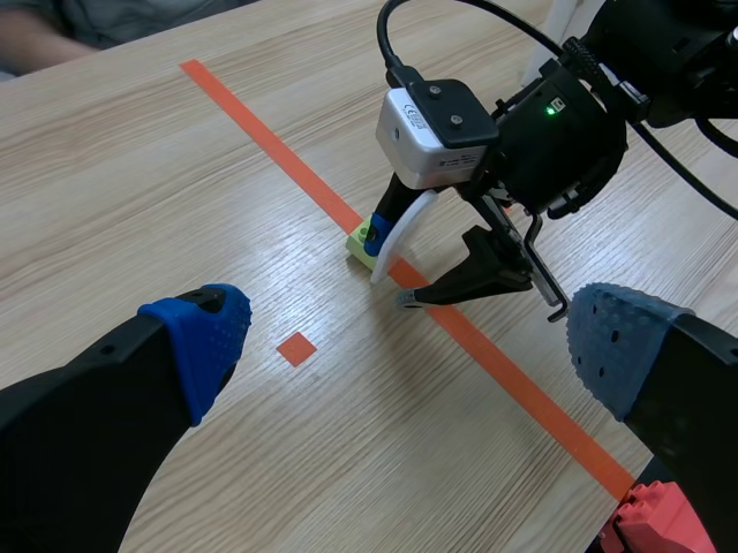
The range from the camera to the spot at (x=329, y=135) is 42.0 cm.
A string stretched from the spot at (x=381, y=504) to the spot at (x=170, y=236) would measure 24.6 cm.
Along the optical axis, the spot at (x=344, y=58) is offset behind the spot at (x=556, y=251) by 10.9 cm.
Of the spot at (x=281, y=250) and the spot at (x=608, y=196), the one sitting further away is the spot at (x=608, y=196).
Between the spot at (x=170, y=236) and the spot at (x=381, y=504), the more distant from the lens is the spot at (x=170, y=236).
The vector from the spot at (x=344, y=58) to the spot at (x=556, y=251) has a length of 30.3 cm.
